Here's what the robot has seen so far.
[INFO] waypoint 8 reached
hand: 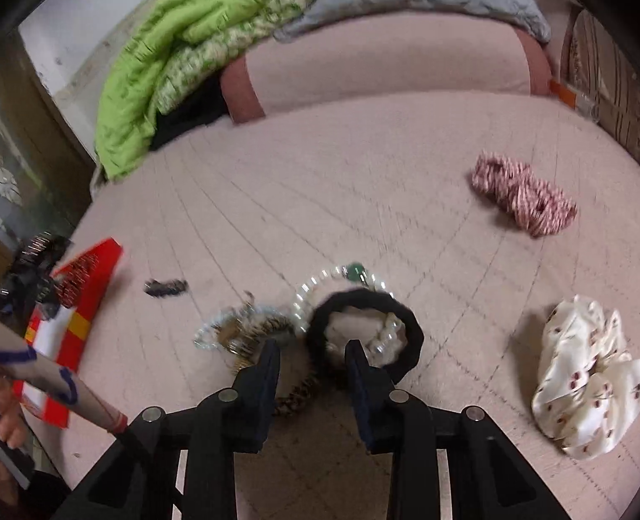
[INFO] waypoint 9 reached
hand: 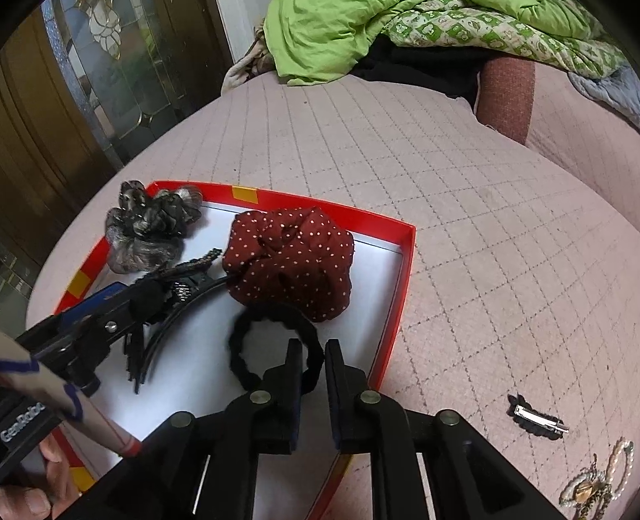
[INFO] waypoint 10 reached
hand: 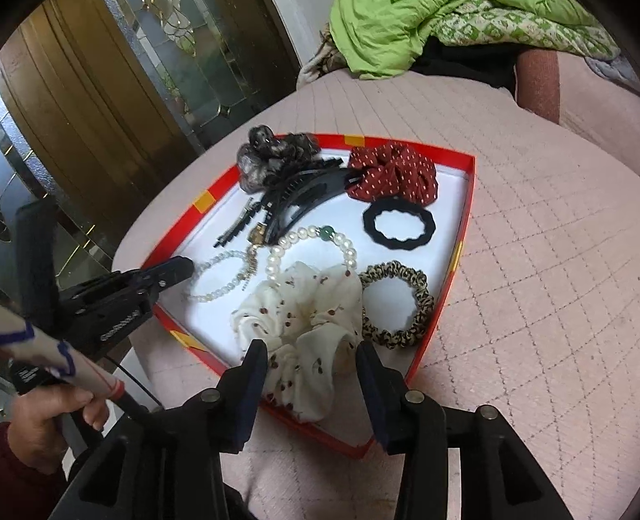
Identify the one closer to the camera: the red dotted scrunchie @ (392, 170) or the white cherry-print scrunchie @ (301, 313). white cherry-print scrunchie
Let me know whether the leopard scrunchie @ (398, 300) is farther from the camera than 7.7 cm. yep
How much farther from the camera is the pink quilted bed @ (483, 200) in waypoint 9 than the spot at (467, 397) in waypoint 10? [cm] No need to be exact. 10
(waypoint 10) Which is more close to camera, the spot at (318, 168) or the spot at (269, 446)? spot at (269, 446)
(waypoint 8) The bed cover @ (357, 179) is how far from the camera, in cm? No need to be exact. 24
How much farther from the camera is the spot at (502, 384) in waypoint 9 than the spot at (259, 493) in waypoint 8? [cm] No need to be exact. 3
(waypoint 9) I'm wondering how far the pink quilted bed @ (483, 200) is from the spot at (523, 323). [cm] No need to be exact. 13
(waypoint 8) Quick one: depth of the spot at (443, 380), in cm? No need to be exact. 11
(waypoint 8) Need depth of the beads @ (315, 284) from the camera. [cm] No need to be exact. 17
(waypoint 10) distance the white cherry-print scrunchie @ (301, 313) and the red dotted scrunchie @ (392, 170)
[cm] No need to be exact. 14
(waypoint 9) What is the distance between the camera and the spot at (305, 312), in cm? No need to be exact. 15
